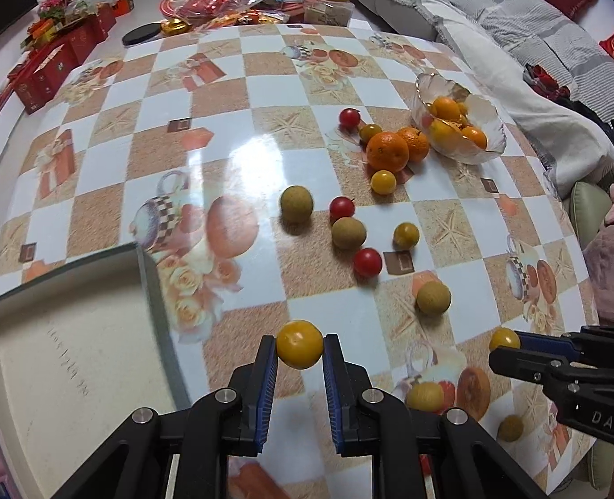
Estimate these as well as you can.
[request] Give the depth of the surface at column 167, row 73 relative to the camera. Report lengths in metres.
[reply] 0.276 metres.
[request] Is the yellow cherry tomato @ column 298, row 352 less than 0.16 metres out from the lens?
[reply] Yes.
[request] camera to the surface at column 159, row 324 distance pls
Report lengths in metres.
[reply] 0.150 metres.
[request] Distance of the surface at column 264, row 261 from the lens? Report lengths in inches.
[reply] 7.8 inches.
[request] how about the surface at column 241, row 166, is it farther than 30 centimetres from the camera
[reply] No.
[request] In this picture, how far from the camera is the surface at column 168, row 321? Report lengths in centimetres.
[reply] 16.9 centimetres.
